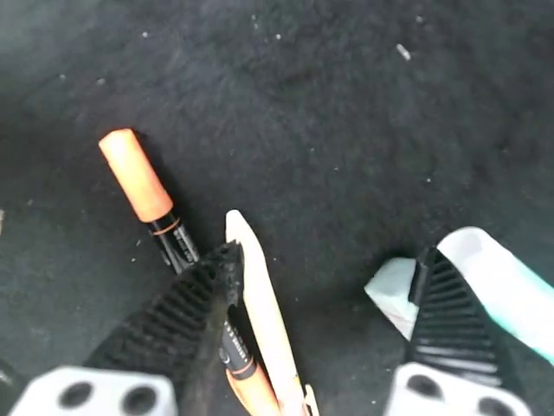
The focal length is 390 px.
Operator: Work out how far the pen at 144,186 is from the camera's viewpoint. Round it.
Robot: The camera is 12 cm from the pen at 144,186.
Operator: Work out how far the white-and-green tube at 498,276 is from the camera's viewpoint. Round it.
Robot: The camera is 12 cm from the white-and-green tube at 498,276.
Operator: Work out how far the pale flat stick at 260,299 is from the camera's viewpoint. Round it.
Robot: The camera is 14 cm from the pale flat stick at 260,299.
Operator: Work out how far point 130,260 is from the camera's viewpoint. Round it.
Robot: The camera is 14 cm from point 130,260.
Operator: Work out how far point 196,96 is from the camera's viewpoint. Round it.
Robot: The camera is 11 cm from point 196,96.
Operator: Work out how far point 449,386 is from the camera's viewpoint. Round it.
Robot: The camera is 8 cm from point 449,386.
